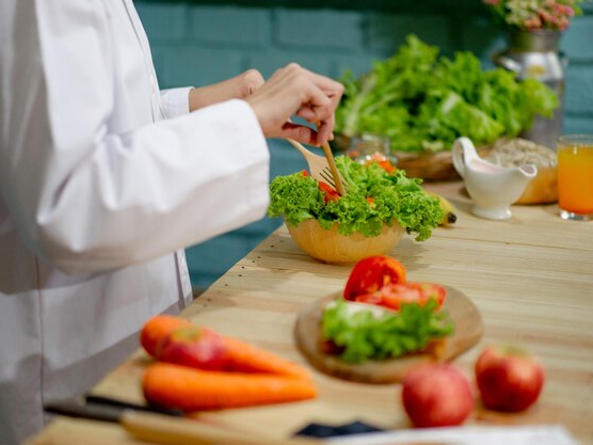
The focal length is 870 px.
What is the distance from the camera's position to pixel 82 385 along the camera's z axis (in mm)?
1422

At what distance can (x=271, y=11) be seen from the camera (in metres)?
2.80

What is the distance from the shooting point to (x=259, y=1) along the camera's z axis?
2798mm

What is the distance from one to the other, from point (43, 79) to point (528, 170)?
1.11m

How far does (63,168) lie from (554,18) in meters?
1.62

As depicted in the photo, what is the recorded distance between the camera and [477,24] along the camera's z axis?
2651 mm

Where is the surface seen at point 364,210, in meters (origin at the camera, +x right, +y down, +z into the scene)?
(0.11, -0.02, 1.47)

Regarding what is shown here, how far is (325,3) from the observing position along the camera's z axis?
2747mm

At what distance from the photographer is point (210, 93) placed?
1.71 meters

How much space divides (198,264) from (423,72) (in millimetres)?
1094

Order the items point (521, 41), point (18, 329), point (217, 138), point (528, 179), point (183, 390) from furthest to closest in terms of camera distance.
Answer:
1. point (521, 41)
2. point (528, 179)
3. point (18, 329)
4. point (217, 138)
5. point (183, 390)

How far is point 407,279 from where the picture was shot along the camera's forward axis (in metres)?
1.48

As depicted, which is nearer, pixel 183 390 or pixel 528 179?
pixel 183 390

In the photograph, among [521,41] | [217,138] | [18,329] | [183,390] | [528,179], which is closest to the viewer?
[183,390]

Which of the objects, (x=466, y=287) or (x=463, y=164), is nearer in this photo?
(x=466, y=287)

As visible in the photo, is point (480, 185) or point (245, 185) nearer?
point (245, 185)

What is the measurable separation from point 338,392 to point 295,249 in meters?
0.61

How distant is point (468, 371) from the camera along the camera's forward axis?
1.11 meters

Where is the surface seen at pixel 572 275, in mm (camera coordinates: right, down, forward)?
(476, 92, 1504)

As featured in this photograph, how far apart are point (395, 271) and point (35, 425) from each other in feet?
2.13

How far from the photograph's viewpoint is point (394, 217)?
1.48 meters

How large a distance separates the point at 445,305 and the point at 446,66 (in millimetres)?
1265

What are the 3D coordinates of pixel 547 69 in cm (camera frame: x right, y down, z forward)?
(67, -41, 234)
